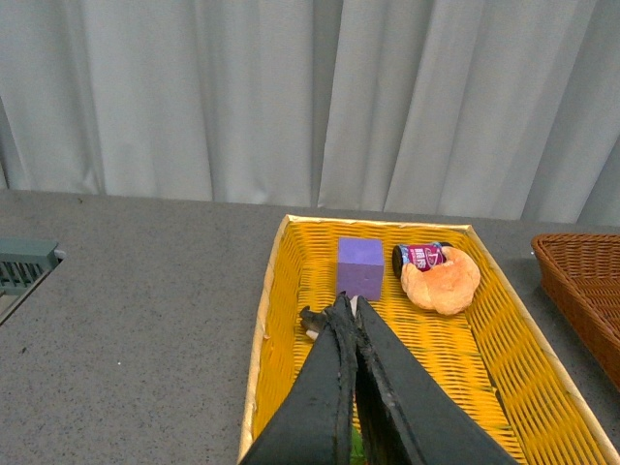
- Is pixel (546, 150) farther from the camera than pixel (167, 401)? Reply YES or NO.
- YES
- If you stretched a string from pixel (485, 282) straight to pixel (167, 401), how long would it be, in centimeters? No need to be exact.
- 39 centimetres
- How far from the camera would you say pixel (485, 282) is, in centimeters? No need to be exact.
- 48 centimetres
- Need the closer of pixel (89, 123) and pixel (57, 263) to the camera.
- pixel (57, 263)
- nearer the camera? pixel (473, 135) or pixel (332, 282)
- pixel (332, 282)
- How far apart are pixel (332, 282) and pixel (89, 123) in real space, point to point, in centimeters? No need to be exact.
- 51 centimetres
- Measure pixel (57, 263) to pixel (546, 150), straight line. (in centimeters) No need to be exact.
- 83 centimetres
